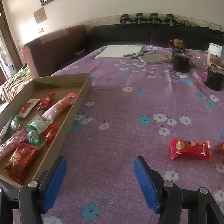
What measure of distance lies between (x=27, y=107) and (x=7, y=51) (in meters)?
3.31

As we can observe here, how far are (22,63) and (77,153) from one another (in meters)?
3.58

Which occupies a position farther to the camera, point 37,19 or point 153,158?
point 37,19

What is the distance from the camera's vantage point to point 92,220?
113 millimetres

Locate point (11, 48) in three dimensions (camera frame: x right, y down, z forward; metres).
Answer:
(-2.389, -1.650, 2.261)

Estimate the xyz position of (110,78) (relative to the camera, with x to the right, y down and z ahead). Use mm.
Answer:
(-4, -96, 371)

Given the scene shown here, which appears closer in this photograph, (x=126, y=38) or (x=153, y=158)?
(x=153, y=158)

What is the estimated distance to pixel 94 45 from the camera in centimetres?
156.3

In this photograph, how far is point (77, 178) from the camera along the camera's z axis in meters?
0.16

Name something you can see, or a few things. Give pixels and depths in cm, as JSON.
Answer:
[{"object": "shallow cardboard tray", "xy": [79, 103], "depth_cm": 26.8}, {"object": "large red packet", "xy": [21, 158], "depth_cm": 16.6}, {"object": "white sheet", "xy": [118, 51], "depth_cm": 57.7}, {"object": "notebook", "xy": [154, 58], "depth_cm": 47.0}, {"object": "flat red packet", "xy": [190, 150], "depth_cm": 15.7}]

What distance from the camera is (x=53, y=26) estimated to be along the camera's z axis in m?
1.82

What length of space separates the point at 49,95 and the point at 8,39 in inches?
134.19

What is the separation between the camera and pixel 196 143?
16.2 centimetres

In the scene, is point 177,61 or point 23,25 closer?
point 177,61

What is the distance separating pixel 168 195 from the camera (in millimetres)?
62

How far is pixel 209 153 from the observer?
15.0 cm

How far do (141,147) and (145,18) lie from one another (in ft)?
5.32

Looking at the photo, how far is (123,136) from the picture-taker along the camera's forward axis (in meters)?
0.21
